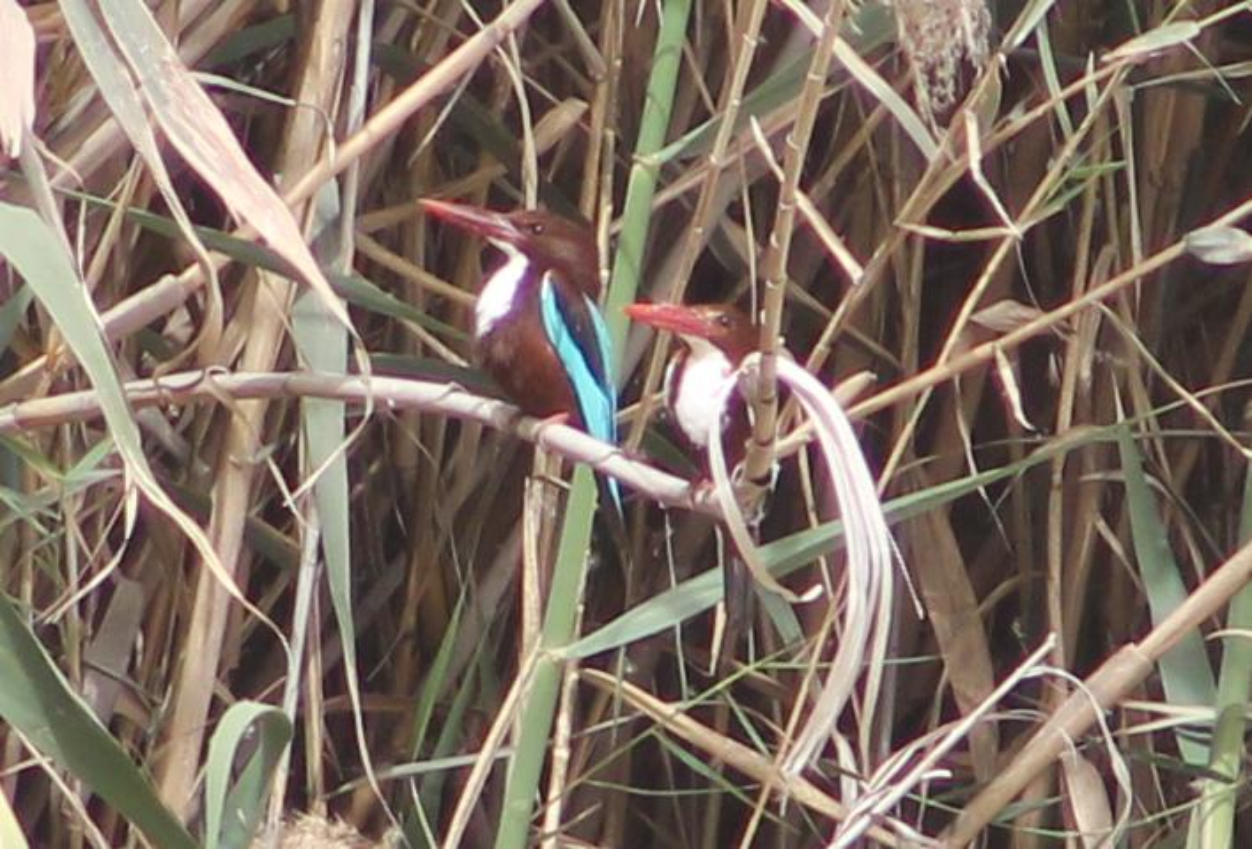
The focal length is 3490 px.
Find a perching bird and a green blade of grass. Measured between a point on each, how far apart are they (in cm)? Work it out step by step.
Perching bird: pixel (703, 406), depth ≈ 194.6 cm
Green blade of grass: pixel (1164, 598), depth ≈ 188.1 cm
Gap across the image ≈ 26.7 cm
Depth gap = 194.6 − 188.1 = 6.5 cm
Total distance = √(gap across the image² + depth gap²) = √(26.7² + 6.5²) = 27.5 cm
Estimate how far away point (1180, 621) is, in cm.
182.9
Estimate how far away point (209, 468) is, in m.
1.97
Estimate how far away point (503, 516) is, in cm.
209.6
